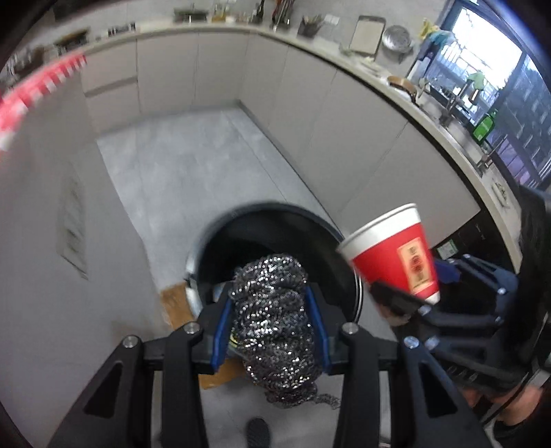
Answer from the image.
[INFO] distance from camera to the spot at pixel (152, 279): 0.810 m
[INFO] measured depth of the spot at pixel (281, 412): 0.666 m
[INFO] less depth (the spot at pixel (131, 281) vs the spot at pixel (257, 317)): The spot at pixel (257, 317)
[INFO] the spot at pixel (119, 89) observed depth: 0.927 m
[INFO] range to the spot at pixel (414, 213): 0.137 m
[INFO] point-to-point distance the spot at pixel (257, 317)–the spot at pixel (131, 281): 0.512 m
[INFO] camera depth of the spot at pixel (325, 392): 0.747 m
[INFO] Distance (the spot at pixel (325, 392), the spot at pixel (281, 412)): 0.223 m
